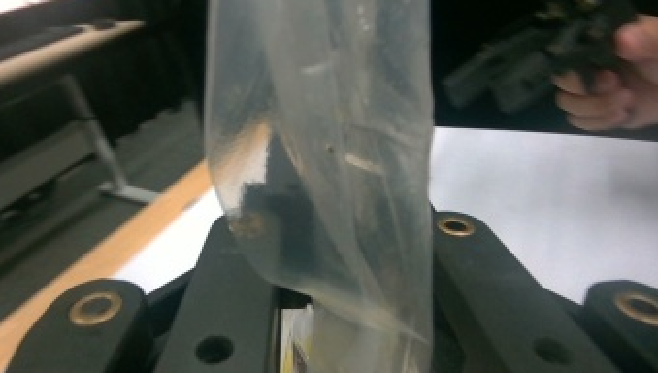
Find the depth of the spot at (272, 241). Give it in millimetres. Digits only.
69
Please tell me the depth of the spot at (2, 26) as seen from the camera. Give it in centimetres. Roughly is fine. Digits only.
150
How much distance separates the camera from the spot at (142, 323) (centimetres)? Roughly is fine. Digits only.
6
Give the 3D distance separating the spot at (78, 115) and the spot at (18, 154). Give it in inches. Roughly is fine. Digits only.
12
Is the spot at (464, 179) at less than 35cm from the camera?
Nope
